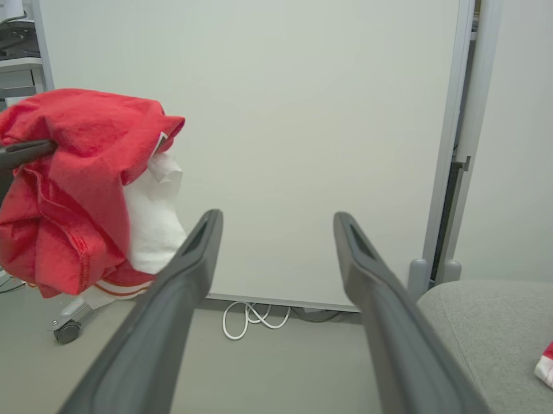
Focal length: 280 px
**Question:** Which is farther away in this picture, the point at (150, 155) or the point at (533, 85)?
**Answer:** For the point at (150, 155) versus the point at (533, 85), the deeper object is the point at (533, 85).

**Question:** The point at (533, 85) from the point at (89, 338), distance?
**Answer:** As the crow flies, the point at (533, 85) to the point at (89, 338) is 125 centimetres.

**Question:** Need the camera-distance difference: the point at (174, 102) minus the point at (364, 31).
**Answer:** With the point at (364, 31) set to zero depth, the point at (174, 102) sits at 12 centimetres.

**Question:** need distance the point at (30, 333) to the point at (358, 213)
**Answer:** As the crow flies, the point at (30, 333) to the point at (358, 213) is 100 centimetres.

